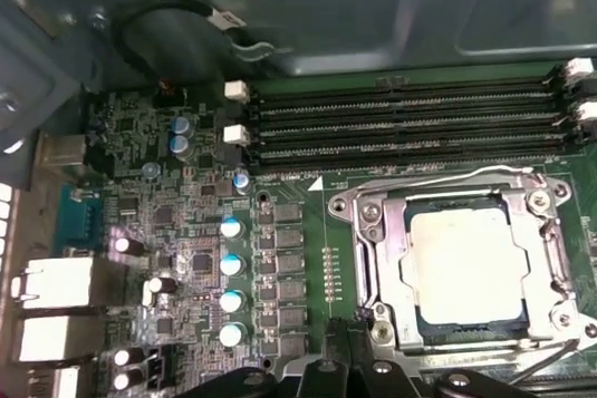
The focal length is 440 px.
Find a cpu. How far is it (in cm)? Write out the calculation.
Position in the image: (460, 265)
Edges: (401, 268), (527, 264)
Apparent size = √((527 - 401)² + (268 - 264)²) = 126 px
Real size ≈ 5.0 cm
Distance from the camera = focal length × real size / apparent size = 440 × 5.0 / 126 = 17.5 cm
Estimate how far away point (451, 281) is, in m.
0.171
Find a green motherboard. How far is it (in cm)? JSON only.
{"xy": [299, 226], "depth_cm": 18.7}
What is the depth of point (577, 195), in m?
0.188
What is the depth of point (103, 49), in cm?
17.1
